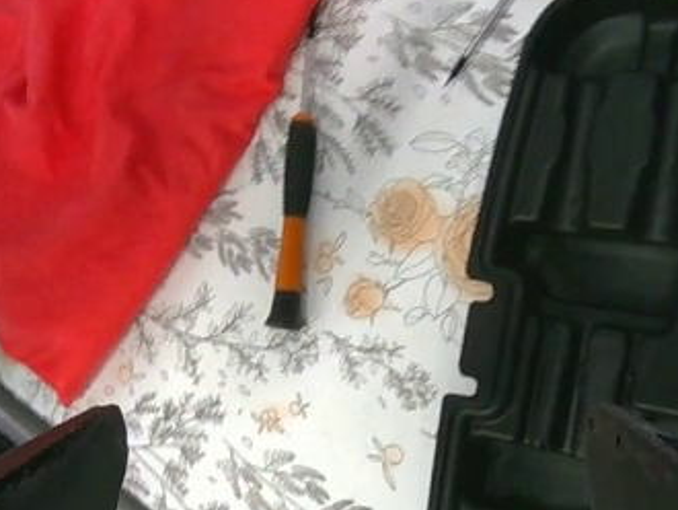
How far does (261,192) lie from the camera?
376 mm

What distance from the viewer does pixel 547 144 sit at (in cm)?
27.7

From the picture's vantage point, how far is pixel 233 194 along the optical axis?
385 millimetres

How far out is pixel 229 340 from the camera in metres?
0.37

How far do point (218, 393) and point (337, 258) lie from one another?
87mm

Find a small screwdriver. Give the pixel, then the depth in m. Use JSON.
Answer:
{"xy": [292, 225], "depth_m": 0.351}

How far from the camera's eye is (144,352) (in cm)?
40.1

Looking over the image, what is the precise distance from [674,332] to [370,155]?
0.15 metres

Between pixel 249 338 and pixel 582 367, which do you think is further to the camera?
pixel 249 338

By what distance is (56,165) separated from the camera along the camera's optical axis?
42.7cm

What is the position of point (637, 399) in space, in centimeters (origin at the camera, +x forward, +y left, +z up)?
(24.7, -9.4, -4.6)

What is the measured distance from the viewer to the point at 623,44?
281 millimetres

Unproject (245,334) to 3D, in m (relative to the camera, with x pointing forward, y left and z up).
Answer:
(0.368, 0.043, -0.037)

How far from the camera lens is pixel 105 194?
389mm

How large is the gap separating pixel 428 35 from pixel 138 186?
0.495 ft

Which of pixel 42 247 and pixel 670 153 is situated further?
pixel 42 247

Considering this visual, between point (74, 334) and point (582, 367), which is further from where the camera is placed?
point (74, 334)

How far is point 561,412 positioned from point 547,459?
21mm
